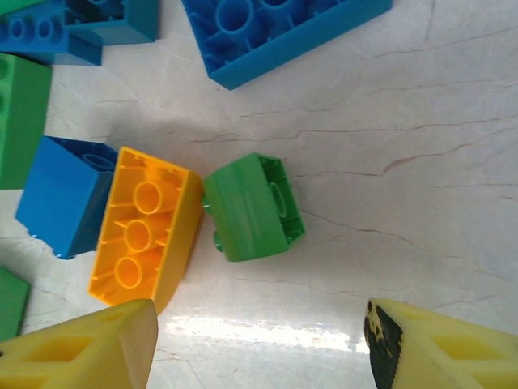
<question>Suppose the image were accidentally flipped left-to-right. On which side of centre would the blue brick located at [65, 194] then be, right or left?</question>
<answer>right</answer>
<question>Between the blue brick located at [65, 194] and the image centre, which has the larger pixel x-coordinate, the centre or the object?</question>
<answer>the centre</answer>
